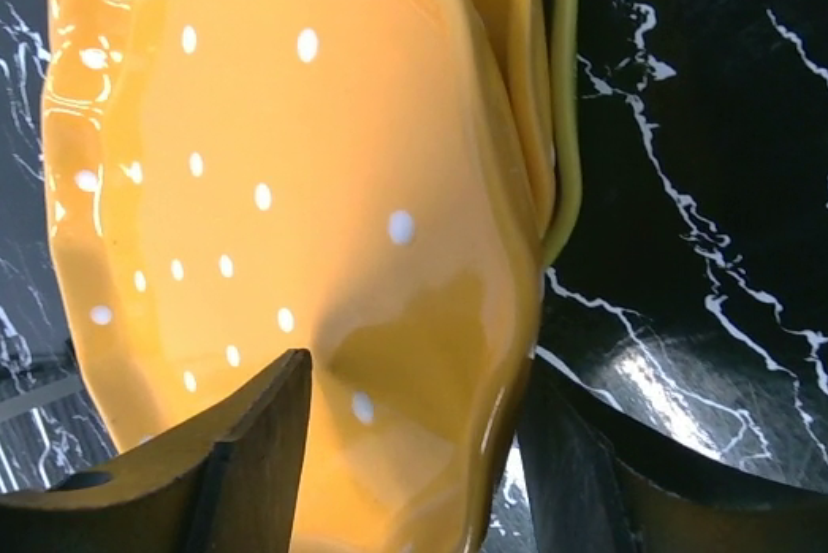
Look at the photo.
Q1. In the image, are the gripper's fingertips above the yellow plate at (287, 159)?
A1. No.

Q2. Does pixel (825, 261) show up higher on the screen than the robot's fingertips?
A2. Yes.

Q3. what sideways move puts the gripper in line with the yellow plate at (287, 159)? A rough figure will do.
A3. 32 mm left.

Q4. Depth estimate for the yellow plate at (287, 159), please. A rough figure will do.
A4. Roughly 162 mm.

